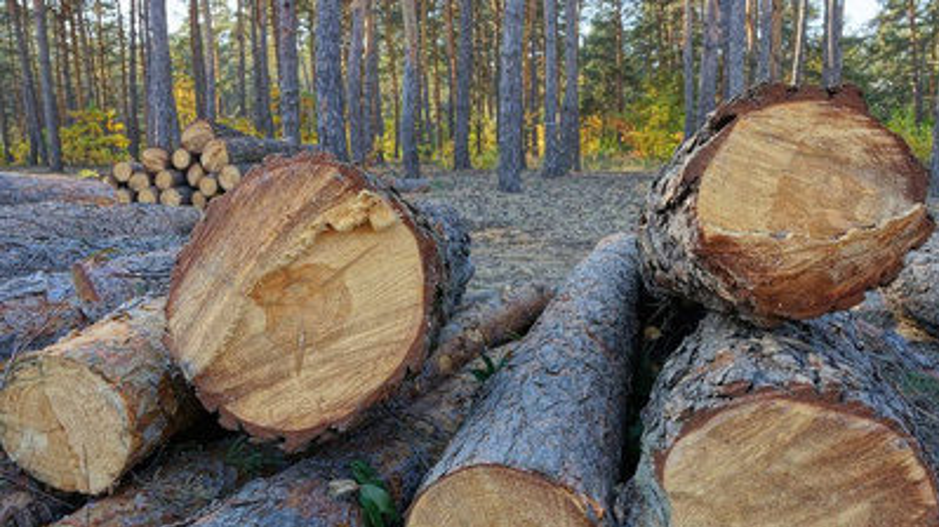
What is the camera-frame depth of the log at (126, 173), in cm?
853.9
